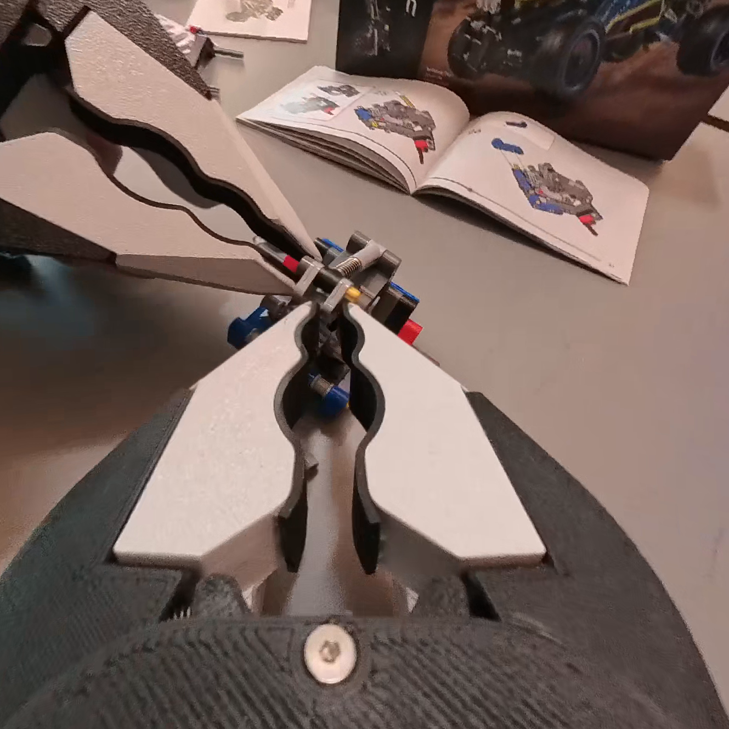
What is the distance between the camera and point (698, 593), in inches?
6.8 in

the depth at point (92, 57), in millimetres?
123 mm

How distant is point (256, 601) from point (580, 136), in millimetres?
359 mm

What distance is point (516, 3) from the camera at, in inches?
10.8 in

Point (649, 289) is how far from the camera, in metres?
0.257 m

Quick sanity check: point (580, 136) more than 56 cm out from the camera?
nope

